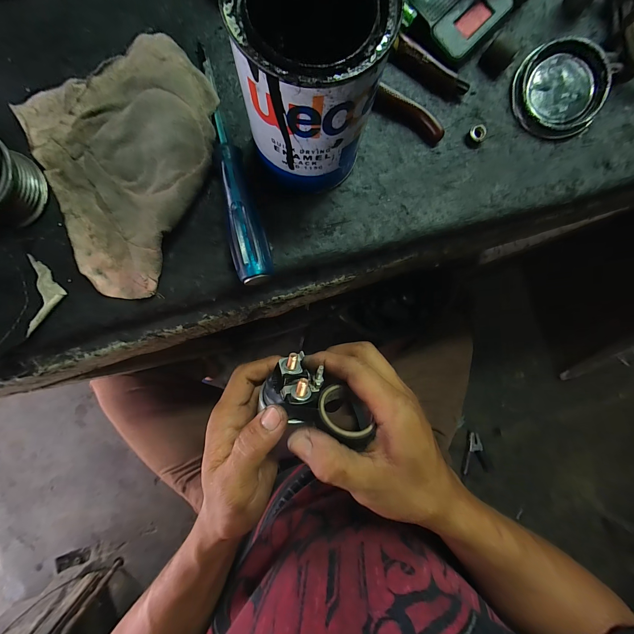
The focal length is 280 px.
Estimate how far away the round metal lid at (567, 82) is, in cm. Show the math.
Edge pixels: (562, 37), (562, 140)
True size parallel to the image plane ≈ 8.6 cm
Size in pixels = 140 - 37 = 103 px
Depth = focal length · true size / size in pixels = 280 · 8.6 / 103 = 23.4 cm
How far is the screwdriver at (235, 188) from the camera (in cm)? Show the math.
Edge pixels: (202, 60), (258, 283)
True size parallel to the image plane ≈ 17.2 cm
Size in pixels = √((258 - 202)² + (283 - 60)²) = 230 px
Depth = focal length · true size / size in pixels = 280 · 17.2 / 230 = 20.9 cm
